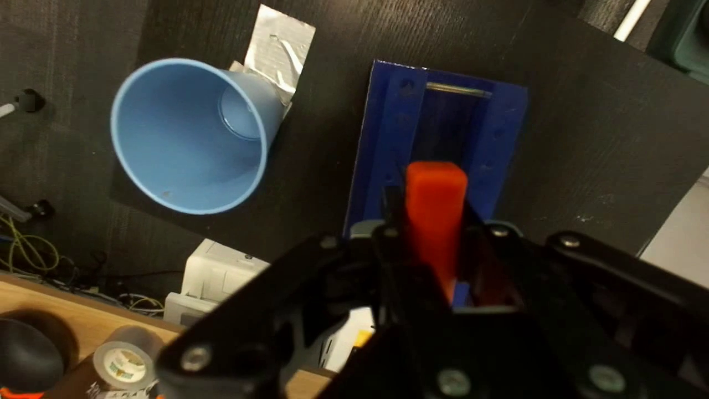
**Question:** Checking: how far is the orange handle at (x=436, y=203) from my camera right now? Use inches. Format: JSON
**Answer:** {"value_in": 6}

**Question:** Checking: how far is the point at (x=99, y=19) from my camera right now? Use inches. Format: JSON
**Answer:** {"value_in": 48}

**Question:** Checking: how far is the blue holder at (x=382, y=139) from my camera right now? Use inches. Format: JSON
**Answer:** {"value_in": 11}

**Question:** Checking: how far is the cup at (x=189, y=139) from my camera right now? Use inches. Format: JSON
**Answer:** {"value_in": 12}

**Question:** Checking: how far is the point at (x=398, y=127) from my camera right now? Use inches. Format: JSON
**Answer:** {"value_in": 11}

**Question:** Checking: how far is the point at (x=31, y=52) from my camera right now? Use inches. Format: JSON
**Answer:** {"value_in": 50}

